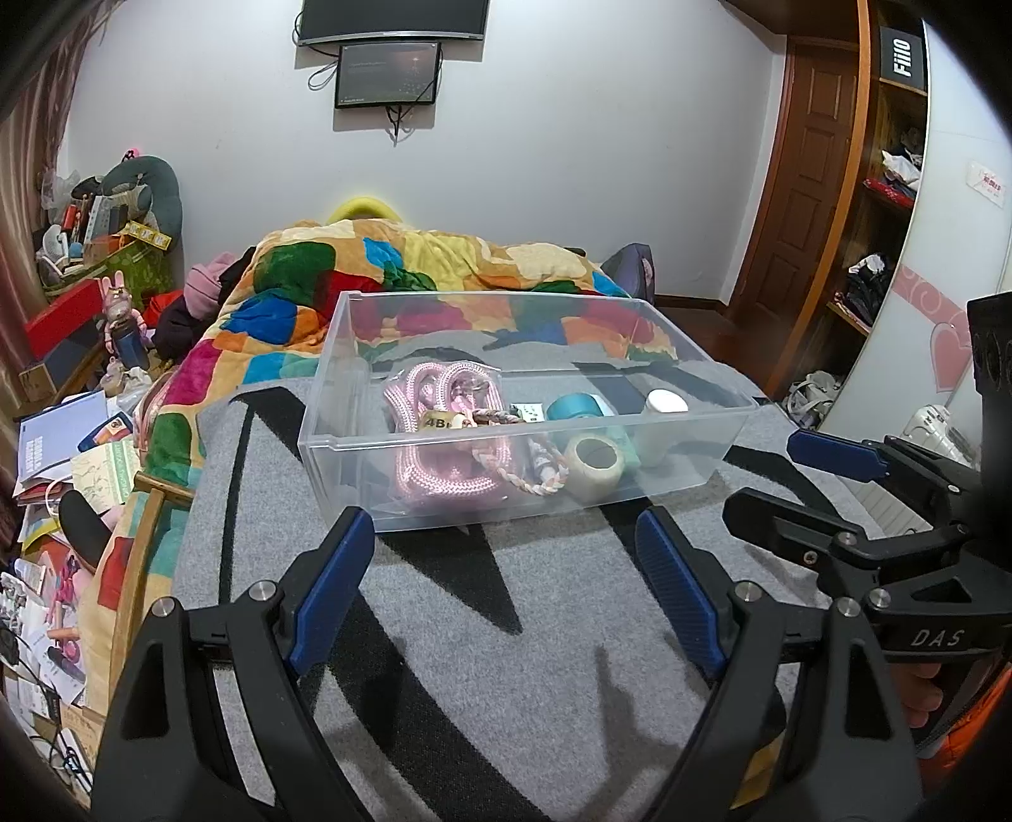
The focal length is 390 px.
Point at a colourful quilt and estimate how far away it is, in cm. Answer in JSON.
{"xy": [269, 332], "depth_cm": 54.1}
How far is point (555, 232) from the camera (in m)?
1.739
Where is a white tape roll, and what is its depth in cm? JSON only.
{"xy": [595, 460], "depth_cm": 19.5}
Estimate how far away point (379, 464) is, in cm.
15.8
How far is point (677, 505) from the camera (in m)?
0.235
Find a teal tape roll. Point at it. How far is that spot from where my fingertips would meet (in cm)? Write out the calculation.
Where the fingertips would meet: pixel (505, 510), depth ≈ 13.1 cm
Teal tape roll: pixel (570, 406), depth ≈ 24.7 cm
Forward = object depth − fingertip depth = 24.7 − 13.1 = 11.6 cm
Right of the fingertips ≈ 4.2 cm
Down from the fingertips ≈ -3.6 cm
Total distance = √(forward² + right² + down²) = √(11.6² + 4.2² + (-3.6)²) = 12.9 cm
